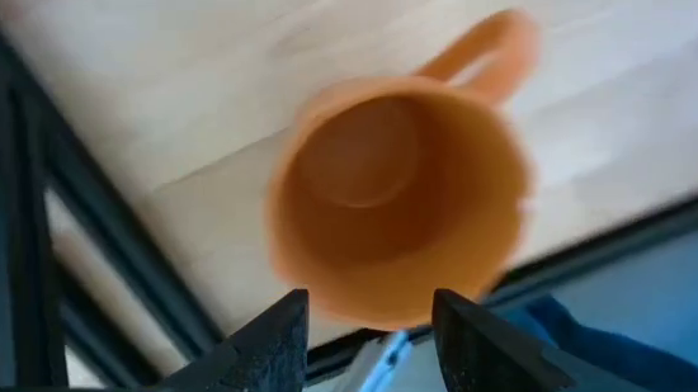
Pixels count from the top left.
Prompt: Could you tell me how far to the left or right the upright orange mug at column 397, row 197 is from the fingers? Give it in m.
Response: 0.027 m to the right

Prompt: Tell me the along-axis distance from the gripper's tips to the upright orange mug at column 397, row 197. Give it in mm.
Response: Around 132 mm

